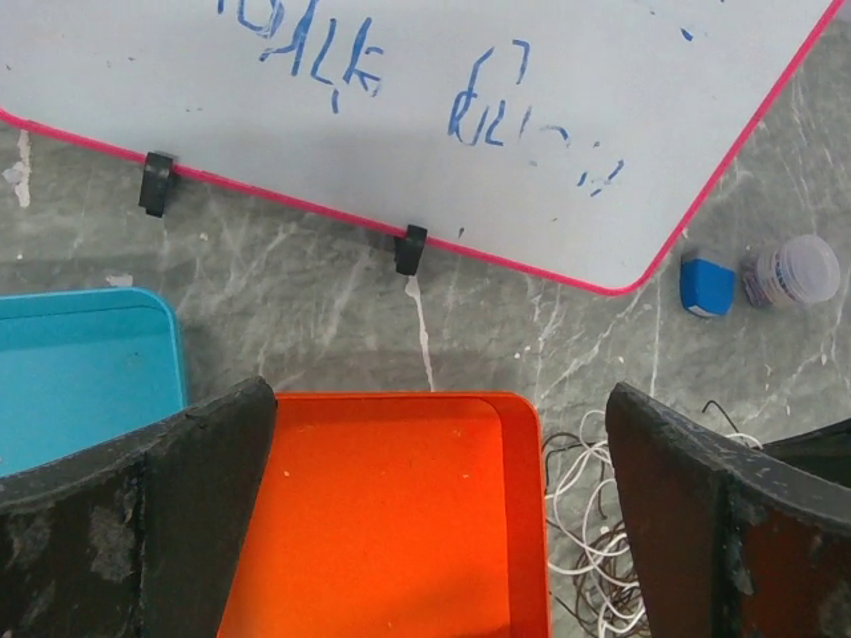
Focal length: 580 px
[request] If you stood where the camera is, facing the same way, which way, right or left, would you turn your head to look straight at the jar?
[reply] right
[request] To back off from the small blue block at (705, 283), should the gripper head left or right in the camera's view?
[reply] left
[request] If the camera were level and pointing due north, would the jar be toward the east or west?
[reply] east
